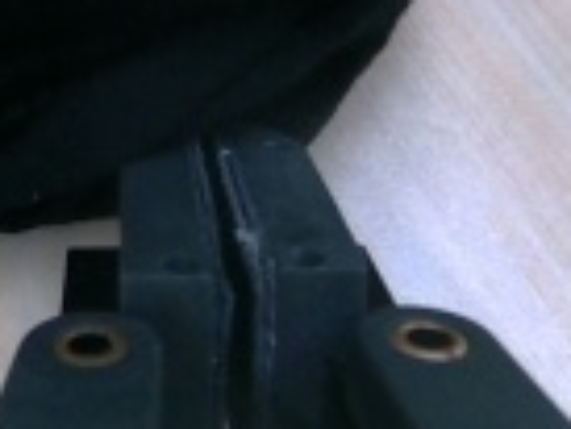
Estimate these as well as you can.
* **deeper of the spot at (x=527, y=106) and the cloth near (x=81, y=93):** The spot at (x=527, y=106)
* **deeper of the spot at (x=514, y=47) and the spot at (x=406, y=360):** The spot at (x=514, y=47)
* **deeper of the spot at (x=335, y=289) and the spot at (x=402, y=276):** The spot at (x=402, y=276)
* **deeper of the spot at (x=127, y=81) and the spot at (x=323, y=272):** The spot at (x=127, y=81)
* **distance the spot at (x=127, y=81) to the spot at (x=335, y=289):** 3.7 centimeters
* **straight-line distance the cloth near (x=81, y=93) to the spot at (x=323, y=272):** 3.9 centimeters
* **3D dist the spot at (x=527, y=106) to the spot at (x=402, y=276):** 3.1 centimeters
